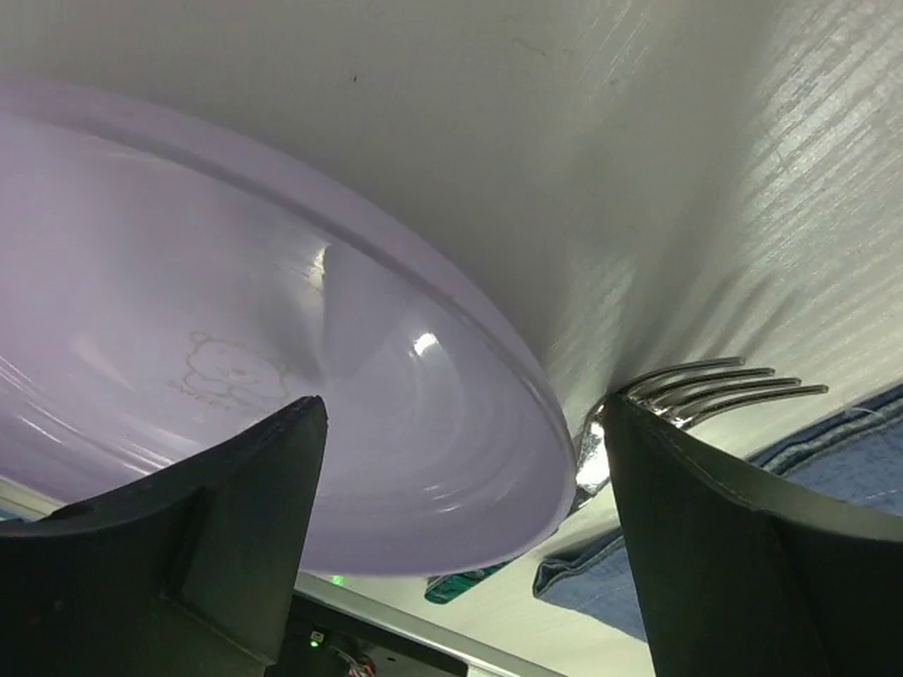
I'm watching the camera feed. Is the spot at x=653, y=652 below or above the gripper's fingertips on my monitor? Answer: Below.
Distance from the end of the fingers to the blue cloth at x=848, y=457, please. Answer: 101 mm.
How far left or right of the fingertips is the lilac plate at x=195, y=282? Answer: Left by 66 mm.
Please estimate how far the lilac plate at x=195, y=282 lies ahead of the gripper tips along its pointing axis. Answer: 15 mm.
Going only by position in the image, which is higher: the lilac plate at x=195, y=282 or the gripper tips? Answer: The lilac plate at x=195, y=282.
